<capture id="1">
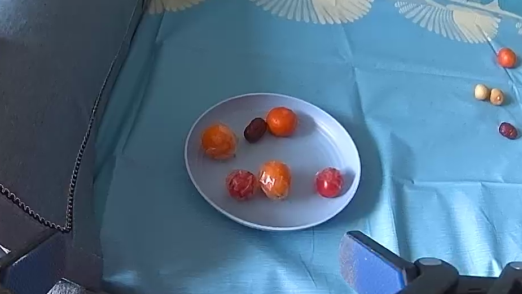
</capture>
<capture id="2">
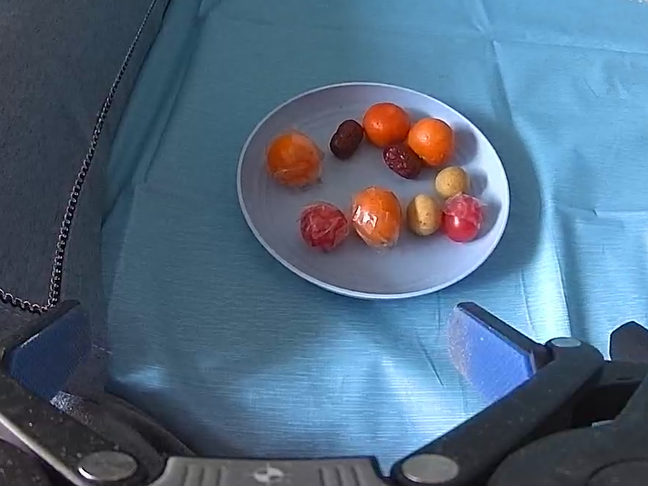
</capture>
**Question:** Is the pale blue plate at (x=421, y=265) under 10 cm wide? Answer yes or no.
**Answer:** No.

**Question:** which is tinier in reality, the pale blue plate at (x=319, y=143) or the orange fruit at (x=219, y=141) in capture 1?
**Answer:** The orange fruit.

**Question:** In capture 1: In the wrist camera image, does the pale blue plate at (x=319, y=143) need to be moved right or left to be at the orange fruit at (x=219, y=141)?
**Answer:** Left.

